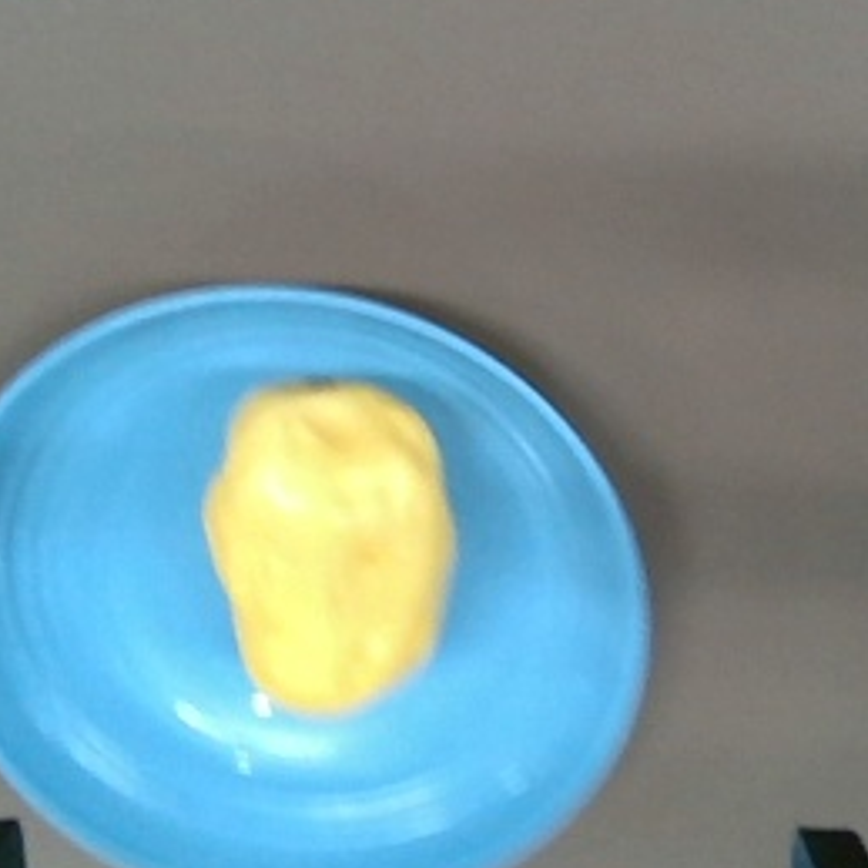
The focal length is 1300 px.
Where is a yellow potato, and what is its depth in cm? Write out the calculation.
Pixel: (333, 527)
Edge pixels: (302, 388), (365, 700)
Apparent span = sqrt((365 - 302)^2 + (700 - 388)^2) = 318 px
Actual span: about 8.3 cm
Distance = focal length * actual span / apparent span = 1300 * 8.3 / 318 = 33.9 cm
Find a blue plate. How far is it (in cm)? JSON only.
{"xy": [92, 665], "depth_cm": 38.4}
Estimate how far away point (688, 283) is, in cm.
34.7
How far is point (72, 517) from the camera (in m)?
0.37
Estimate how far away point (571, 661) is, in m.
0.38
